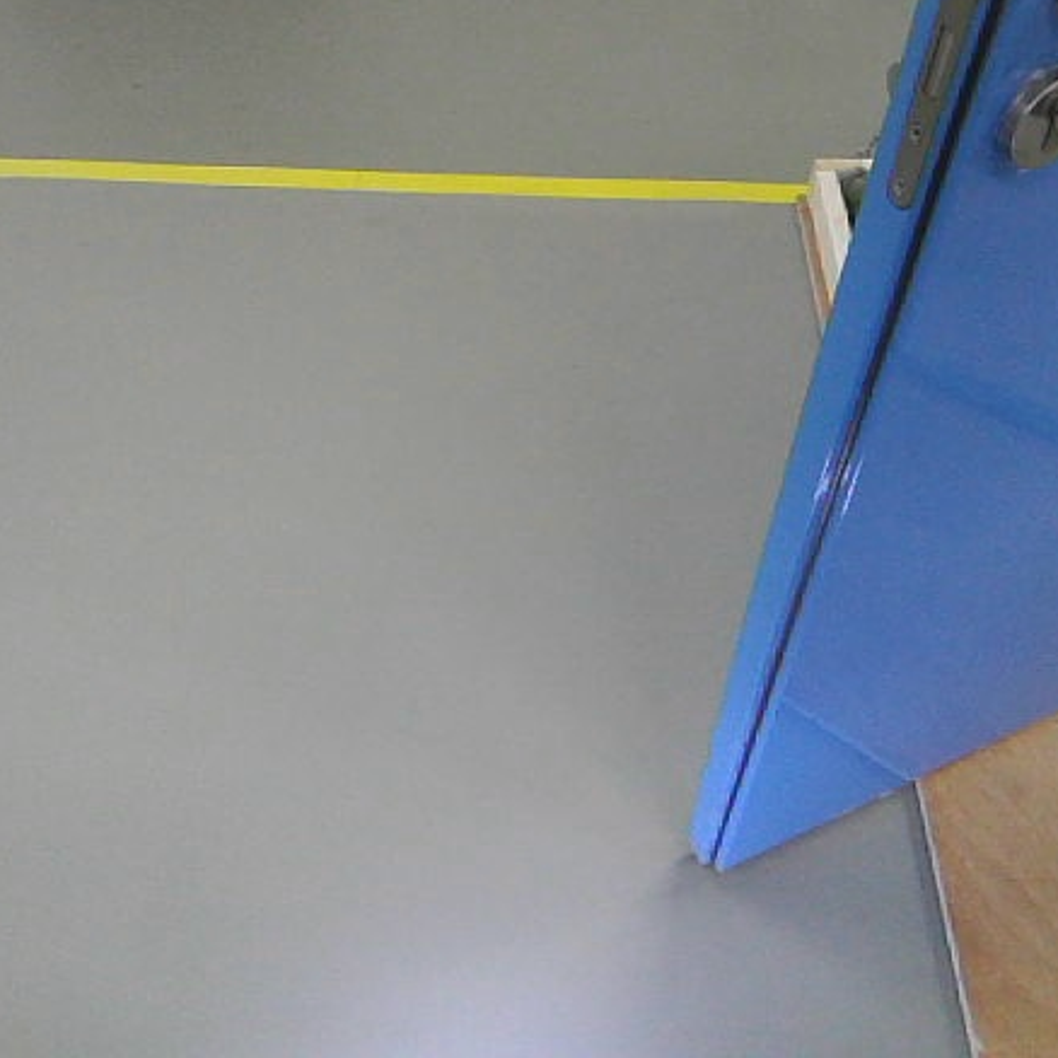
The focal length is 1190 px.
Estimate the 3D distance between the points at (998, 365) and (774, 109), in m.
1.561
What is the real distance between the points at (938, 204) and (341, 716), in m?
1.017
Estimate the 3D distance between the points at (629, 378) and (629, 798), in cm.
66.9
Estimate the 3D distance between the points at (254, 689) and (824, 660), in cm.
76.8
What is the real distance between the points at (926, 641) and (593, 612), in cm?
54.5
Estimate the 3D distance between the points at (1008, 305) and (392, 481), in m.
1.057
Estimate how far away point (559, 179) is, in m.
2.110
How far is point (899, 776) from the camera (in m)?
1.339
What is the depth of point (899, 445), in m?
0.768
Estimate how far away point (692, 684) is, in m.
1.457
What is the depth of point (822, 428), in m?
0.764
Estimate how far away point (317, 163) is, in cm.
210.9
